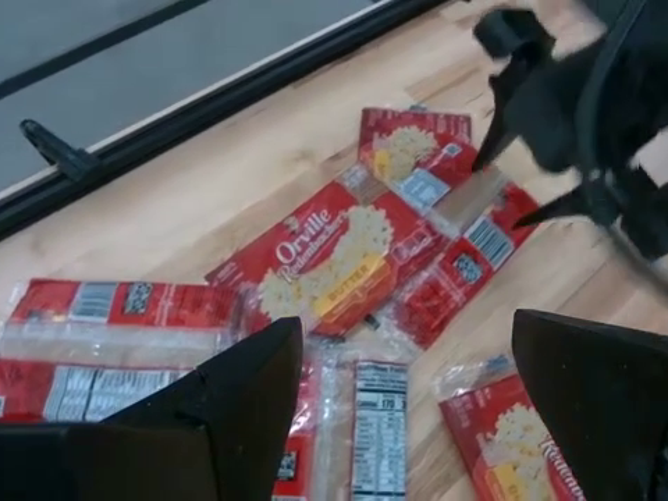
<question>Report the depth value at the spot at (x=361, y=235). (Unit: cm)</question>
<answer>Roughly 35.4 cm.</answer>
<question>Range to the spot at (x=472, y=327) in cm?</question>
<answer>Approximately 33.1 cm.</answer>
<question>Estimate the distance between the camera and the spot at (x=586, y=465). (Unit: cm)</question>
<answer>Estimated at 7.3 cm.</answer>
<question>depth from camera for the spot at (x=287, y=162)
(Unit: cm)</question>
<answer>Somewhere near 39.8 cm.</answer>
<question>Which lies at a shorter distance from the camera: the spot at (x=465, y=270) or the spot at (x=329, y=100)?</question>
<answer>It looks like the spot at (x=465, y=270) is nearer.</answer>
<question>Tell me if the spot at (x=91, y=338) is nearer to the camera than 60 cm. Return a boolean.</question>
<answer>True</answer>
